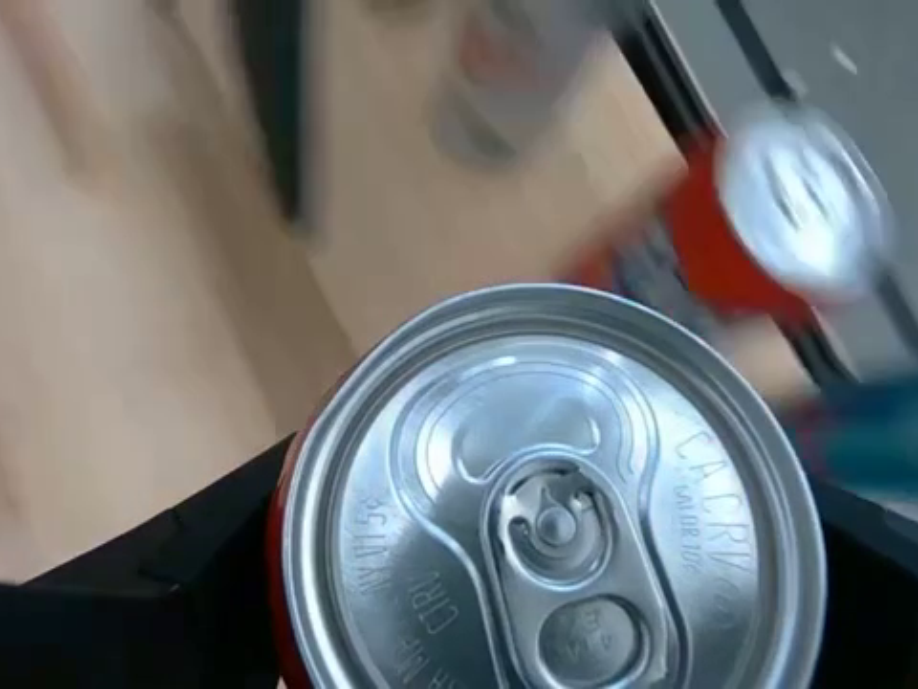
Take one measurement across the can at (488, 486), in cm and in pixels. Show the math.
Physical span ≈ 5.6 cm
Opposite edges: (280, 486), (806, 486)
Span in pixels = 806 - 280 = 526 px
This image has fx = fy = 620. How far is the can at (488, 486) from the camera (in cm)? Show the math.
Distance from the camera = focal length * physical span / span in pixels = 620 * 5.6 / 526 = 6.6 cm
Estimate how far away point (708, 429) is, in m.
0.069
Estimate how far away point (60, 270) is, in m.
0.294
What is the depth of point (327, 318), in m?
0.316
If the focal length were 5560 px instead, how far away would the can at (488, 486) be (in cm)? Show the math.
Distance from the camera = focal length * physical span / span in pixels = 5560 * 5.6 / 526 = 59.2 cm
